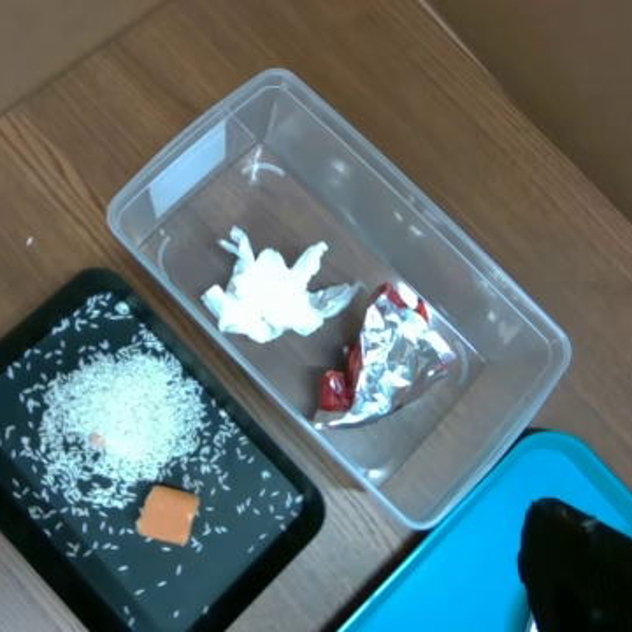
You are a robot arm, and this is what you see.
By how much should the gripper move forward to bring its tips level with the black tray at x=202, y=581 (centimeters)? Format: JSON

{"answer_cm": 23.9}

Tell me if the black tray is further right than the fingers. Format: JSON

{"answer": false}

